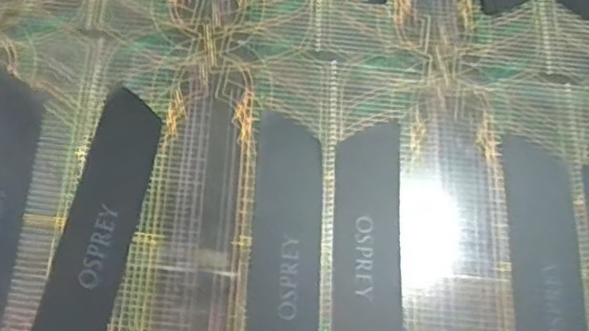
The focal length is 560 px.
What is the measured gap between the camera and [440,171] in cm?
96.5

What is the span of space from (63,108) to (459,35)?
2.270 ft

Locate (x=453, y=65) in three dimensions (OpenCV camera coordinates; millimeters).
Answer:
(265, -169, 1038)

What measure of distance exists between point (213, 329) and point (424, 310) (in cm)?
32.3

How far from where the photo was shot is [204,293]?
79.8cm

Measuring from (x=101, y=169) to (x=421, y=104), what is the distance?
544 mm

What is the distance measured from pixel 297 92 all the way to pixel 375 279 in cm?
32.7

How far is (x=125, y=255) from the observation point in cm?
78.8

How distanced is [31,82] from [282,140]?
0.419 meters

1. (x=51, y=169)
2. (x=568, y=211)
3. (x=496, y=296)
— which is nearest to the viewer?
(x=51, y=169)

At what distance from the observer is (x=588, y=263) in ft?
3.175

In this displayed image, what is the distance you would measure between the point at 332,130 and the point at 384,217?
0.535 ft

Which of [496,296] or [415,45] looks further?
[415,45]

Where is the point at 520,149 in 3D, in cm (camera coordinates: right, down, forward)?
(36.9, -2.2, 101.6)

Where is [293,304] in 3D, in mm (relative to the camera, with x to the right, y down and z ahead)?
(-4, 207, 821)

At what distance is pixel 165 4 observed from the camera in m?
0.957

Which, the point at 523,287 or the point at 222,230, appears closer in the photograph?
the point at 222,230

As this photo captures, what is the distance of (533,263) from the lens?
95.3cm

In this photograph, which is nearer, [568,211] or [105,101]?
[105,101]

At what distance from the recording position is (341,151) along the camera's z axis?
0.921 metres

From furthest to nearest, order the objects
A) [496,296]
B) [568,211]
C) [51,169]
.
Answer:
1. [568,211]
2. [496,296]
3. [51,169]

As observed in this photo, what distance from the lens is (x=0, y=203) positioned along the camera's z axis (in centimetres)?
77.5

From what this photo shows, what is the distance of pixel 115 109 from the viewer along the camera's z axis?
86.7 cm
